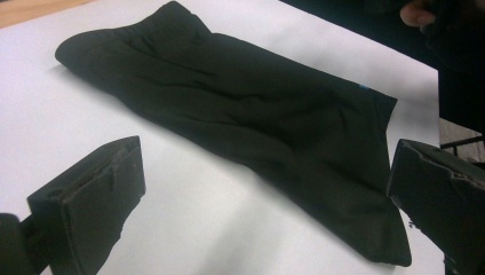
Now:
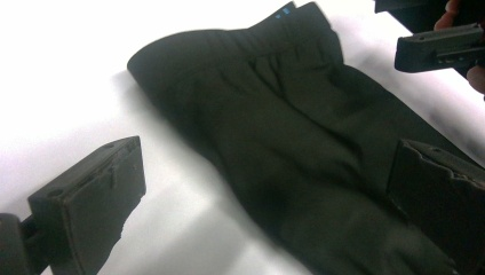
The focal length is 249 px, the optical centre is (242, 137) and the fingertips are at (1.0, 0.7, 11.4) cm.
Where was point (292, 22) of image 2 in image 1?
[159, 16]
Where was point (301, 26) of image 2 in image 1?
[166, 17]
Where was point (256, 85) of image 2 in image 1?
[132, 51]
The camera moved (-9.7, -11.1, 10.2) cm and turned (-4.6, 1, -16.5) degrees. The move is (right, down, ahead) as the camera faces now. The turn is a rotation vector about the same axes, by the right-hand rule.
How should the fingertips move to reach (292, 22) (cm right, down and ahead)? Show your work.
Match in image 1: (159, 16)
Lens distortion: small
Without the rotation = (159, 16) rotated by (4.6, -1, 16.5) degrees = (193, -31)
Disparity in x = 193 - 292 = -99 px
Pixels from centre = 193 - 242 = -49 px
Depth = (focal length · move right - pixels from centre · move ahead) / disparity = (249 · (-9.7) - (-49) · 10.2) / (-99) = (-2415.3 - (-499.8)) / (-99) = -1915.5 / (-99) = 19.3 cm
Right of the camera = (x - centre x) · depth / focal length = (292 - 242) · 19.3 / 249 = 3.9 cm
Down from the camera = (y - centre y) · depth / focal length = (22 - 137) · 19.3 / 249 = -8.9 cm
Offset = (right, down, depth) - fingertips = (3.9, -8.9, 19.3) - (1.0, 0.7, 11.4) = (2.9, -9.6, 7.9) cm
If I closed now, would that point be between the fingertips? no
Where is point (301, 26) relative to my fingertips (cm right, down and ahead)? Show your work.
Match in image 1: (166, 17)
Lens distortion: small
Without the rotation = (166, 17) rotated by (4.6, -1, 16.5) degrees = (200, -28)
Disparity in x = 200 - 301 = -101 px
Pixels from centre = 200 - 242 = -42 px
Depth = (focal length · move right - pixels from centre · move ahead) / disparity = (249 · (-9.7) - (-42) · 10.2) / (-101) = (-2415.3 - (-428.4)) / (-101) = -1986.9 / (-101) = 19.7 cm
Right of the camera = (x - centre x) · depth / focal length = (301 - 242) · 19.7 / 249 = 4.7 cm
Down from the camera = (y - centre y) · depth / focal length = (26 - 137) · 19.7 / 249 = -8.8 cm
Offset = (right, down, depth) - fingertips = (4.7, -8.8, 19.7) - (1.0, 0.7, 11.4) = (3.7, -9.5, 8.3) cm
If I closed now, would that point be between the fingertips? no
